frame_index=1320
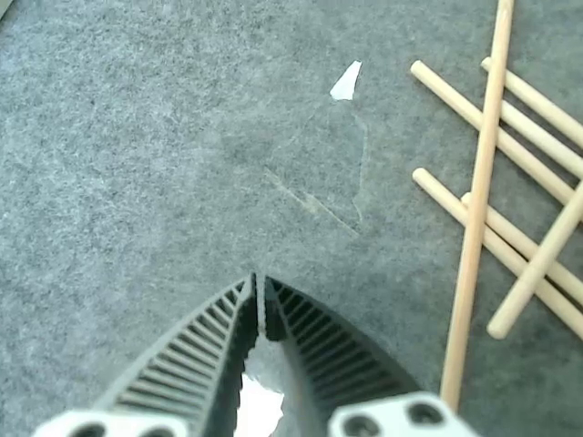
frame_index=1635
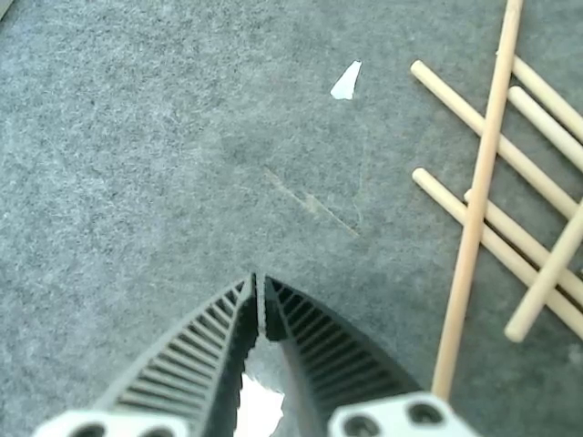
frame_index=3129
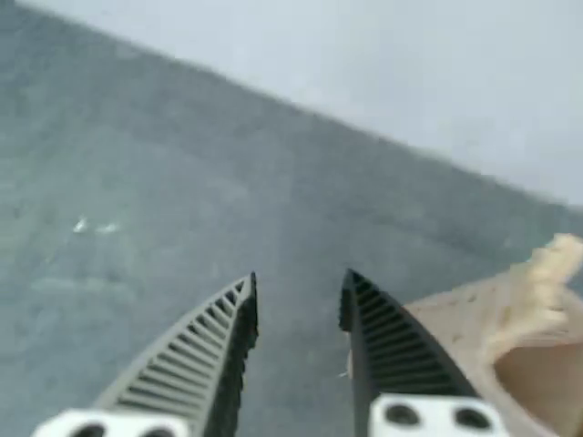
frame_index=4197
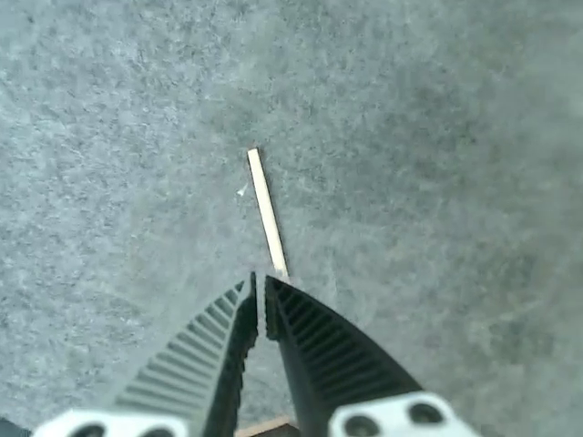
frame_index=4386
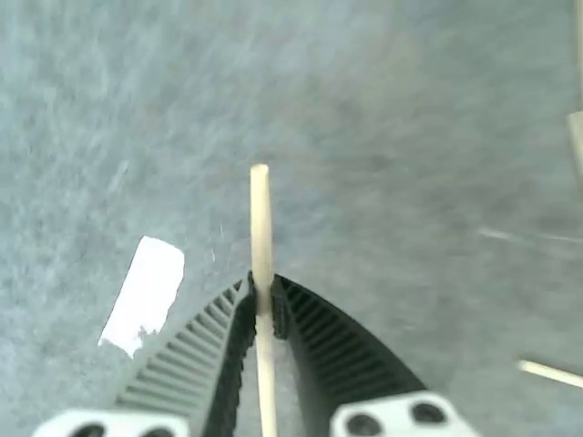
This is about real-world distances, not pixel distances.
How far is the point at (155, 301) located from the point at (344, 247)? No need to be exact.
0.10 meters
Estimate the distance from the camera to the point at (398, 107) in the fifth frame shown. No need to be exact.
0.19 meters
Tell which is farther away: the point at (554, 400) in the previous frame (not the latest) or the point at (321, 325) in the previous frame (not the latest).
The point at (554, 400) in the previous frame (not the latest)
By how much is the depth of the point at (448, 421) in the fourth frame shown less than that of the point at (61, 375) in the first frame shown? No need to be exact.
0.08 meters
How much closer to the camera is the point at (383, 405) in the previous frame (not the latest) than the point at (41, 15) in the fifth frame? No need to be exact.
0.10 meters
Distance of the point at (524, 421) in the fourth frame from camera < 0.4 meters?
Yep
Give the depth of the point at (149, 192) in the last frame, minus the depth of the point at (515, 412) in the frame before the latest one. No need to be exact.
-0.04 meters
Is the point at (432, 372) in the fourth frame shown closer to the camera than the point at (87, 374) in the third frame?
Yep
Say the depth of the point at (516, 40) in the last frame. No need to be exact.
0.19 meters
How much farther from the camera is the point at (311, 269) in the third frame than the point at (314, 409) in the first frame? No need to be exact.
0.27 meters
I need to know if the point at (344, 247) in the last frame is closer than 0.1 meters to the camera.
Nope
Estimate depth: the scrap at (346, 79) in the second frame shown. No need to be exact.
0.15 meters
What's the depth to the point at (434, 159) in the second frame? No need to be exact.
0.14 meters
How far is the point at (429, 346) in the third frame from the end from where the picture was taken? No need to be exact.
0.09 meters
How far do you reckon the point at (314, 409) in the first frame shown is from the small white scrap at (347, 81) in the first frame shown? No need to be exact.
0.11 meters
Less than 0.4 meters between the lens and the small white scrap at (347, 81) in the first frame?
Yep
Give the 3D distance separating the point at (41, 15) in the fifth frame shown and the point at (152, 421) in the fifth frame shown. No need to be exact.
0.17 meters
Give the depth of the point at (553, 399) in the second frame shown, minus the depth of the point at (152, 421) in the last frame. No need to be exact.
0.06 meters
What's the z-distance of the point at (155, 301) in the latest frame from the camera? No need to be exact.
0.22 meters
